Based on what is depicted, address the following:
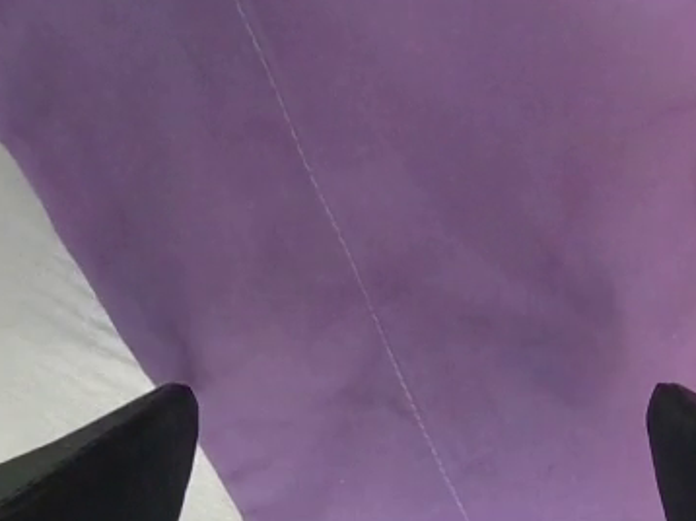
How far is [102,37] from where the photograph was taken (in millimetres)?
129

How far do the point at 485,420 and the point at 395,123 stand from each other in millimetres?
70

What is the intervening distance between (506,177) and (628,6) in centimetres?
3.6

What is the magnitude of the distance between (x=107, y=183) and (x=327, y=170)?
39 millimetres

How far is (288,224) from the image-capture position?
0.14 m

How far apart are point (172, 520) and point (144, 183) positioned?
6.0 cm

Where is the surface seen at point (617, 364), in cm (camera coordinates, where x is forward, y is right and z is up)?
(15.8, 5.8, -2.2)

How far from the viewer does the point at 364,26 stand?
0.414 feet

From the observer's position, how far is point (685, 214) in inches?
5.56

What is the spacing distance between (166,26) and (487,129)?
56mm

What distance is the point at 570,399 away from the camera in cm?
16.2

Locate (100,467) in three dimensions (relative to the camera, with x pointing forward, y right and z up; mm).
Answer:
(109, -34, -29)

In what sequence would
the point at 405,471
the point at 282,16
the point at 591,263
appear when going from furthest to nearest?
the point at 405,471, the point at 591,263, the point at 282,16

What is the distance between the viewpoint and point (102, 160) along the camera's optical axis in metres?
0.14

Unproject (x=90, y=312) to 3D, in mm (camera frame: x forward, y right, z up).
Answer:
(152, -49, -10)

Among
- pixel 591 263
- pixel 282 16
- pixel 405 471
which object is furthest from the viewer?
pixel 405 471

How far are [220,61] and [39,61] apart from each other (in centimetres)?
2.9

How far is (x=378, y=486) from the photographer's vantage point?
6.77 inches

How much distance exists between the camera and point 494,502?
0.571ft

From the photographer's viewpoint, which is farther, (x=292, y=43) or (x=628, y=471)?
(x=628, y=471)

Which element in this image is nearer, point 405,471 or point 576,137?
point 576,137

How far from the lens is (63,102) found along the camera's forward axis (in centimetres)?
13.4

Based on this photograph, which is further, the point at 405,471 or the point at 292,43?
the point at 405,471
